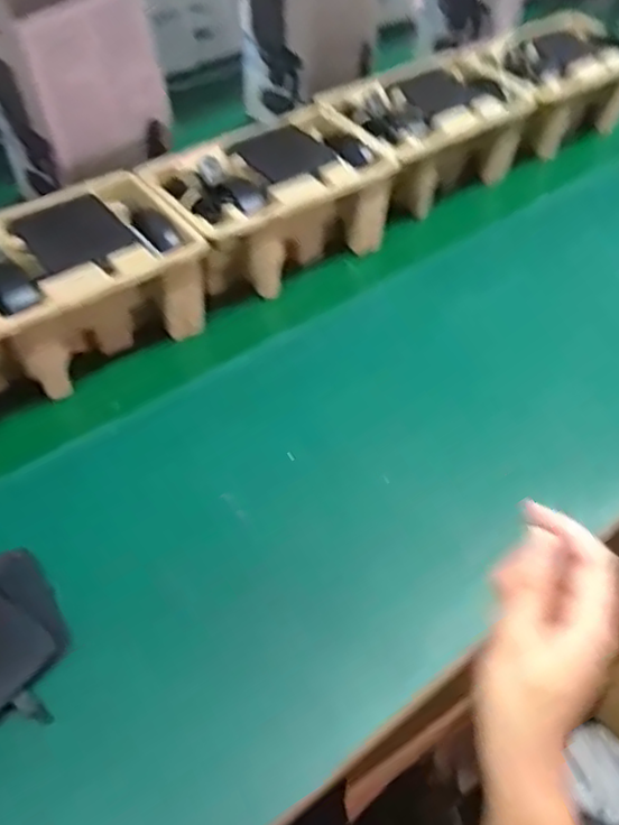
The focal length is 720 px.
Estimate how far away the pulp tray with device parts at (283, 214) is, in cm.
75.9
